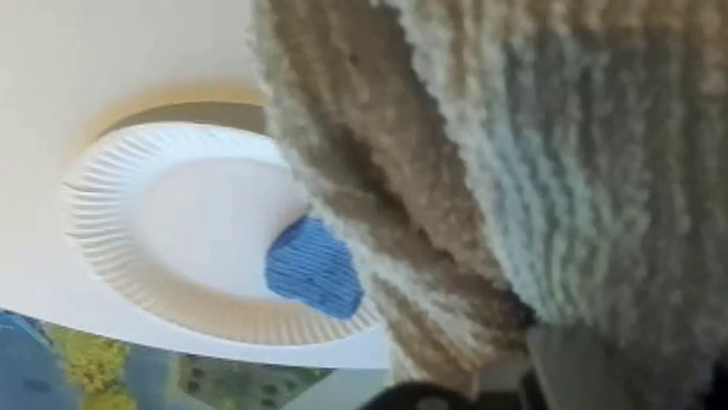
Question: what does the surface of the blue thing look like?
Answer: it's covered in thin ridged lines.

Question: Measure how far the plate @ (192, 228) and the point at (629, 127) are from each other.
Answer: 540 millimeters.

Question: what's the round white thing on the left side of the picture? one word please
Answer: plate

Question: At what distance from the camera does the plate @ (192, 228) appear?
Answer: 627 millimeters.

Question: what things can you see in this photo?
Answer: white paper plate, ribbed blue item, fuzzy striped cloth

